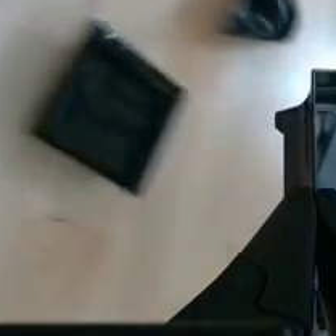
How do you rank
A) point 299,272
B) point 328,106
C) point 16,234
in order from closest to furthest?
1. point 299,272
2. point 328,106
3. point 16,234

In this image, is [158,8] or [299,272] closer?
[299,272]

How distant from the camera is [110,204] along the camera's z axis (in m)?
0.268

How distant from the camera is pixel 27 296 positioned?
24.4cm

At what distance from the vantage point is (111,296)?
0.878ft

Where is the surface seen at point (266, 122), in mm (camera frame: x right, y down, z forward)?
(64, -29, 337)

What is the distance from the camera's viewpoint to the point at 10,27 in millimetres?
241

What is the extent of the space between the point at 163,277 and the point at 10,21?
5.71 inches

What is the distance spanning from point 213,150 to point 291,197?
0.210 metres

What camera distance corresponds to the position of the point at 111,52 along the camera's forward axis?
0.827ft

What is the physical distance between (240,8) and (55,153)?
140 millimetres

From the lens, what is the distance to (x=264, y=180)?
0.334 metres

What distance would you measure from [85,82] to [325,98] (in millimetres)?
142

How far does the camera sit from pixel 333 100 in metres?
0.130

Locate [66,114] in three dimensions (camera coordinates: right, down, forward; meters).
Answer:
(-0.043, -0.024, 0.243)

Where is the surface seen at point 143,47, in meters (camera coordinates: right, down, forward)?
(-0.012, -0.064, 0.281)

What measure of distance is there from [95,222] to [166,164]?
5.0cm

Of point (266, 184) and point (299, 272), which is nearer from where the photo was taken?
point (299, 272)

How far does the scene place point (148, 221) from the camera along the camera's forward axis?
28.1cm

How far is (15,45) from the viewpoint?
9.51 inches

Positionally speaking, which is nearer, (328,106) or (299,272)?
(299,272)

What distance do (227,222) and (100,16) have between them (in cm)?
13.6

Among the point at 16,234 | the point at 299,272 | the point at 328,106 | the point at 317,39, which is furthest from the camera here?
the point at 317,39
